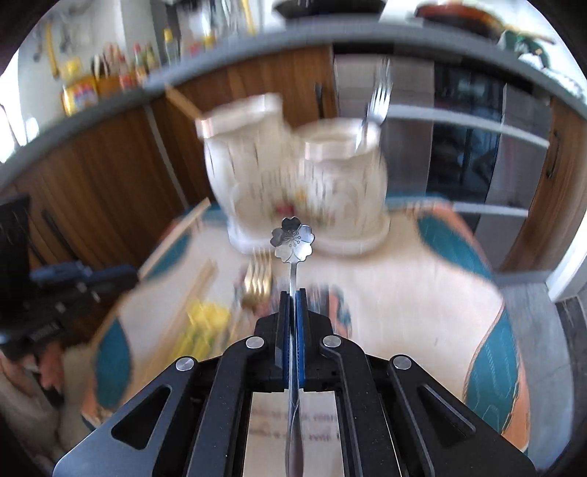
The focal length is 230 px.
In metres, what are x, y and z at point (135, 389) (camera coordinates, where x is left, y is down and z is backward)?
(0.156, 0.145, -0.145)

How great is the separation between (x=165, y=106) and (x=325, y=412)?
66.8 cm

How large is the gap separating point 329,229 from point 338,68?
1.153 feet

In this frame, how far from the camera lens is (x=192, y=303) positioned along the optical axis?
0.22 metres

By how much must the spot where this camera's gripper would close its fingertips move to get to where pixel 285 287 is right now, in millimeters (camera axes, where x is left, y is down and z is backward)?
(9, 8, -92)

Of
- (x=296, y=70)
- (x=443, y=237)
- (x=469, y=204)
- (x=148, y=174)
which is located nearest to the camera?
(x=443, y=237)

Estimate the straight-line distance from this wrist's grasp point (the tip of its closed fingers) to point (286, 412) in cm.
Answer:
8.8

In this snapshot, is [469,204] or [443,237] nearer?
[443,237]

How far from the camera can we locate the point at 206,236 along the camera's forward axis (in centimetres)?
30.4

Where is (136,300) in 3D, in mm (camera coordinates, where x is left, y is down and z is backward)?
(203, 75, -233)

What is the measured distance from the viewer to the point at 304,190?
19.1cm

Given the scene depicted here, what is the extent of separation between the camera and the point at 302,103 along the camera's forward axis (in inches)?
15.87

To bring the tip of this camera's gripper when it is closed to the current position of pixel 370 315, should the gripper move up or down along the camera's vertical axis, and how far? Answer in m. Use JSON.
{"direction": "down", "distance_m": 0.026}

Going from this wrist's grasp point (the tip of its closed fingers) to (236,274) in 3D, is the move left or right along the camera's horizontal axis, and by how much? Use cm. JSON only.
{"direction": "left", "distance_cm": 6.5}

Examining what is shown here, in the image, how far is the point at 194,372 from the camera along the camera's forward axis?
0.199 ft

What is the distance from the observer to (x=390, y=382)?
6.2cm

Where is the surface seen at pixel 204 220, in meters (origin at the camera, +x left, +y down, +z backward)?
(0.138, -0.034, -0.331)

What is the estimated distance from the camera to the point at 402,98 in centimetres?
34.6

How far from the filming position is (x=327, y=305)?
198mm

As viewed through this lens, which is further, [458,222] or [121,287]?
[458,222]

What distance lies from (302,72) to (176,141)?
0.37 meters

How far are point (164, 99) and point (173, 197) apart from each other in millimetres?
288

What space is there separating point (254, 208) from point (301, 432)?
19.2cm

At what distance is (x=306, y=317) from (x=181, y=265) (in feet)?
0.77

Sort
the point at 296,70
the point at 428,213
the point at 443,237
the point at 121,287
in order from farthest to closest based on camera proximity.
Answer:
the point at 296,70, the point at 428,213, the point at 443,237, the point at 121,287

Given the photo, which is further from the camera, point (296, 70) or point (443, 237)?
point (296, 70)

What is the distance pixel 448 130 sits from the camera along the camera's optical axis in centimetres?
111.1
